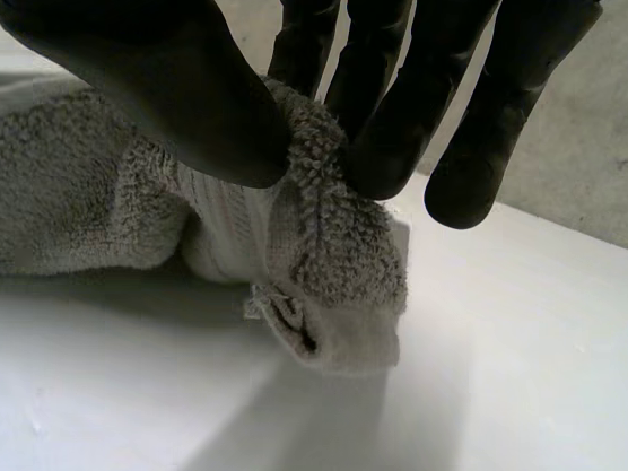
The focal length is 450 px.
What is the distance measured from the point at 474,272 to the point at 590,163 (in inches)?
13.04

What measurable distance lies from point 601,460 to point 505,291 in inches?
6.56

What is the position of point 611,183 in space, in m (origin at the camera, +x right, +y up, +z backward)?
(0.404, 0.071, -0.594)

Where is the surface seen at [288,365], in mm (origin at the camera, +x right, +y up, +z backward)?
(-13, -69, -237)

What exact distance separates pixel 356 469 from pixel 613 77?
23.65 inches

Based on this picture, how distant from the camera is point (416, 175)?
0.681 metres

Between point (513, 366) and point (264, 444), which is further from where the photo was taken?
point (513, 366)

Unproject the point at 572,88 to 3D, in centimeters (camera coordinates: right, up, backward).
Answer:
(34.4, 19.6, -58.1)

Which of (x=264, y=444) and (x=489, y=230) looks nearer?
(x=264, y=444)

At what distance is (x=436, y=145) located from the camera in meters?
0.678

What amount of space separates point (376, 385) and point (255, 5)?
69.4cm

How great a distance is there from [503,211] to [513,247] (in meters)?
0.150

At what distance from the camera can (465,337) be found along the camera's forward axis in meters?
0.299

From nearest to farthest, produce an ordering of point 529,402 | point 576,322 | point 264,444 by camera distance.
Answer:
1. point 264,444
2. point 529,402
3. point 576,322

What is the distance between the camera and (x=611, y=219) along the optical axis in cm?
60.7

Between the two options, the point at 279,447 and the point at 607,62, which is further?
the point at 607,62

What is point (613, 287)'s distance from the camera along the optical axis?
458 millimetres

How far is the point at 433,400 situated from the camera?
0.238 m

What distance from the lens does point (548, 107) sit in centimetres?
59.9

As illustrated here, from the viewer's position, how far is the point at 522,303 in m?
0.367

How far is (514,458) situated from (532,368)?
85mm

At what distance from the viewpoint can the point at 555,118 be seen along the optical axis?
1.967 feet

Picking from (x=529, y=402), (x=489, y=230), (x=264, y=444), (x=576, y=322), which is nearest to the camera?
(x=264, y=444)
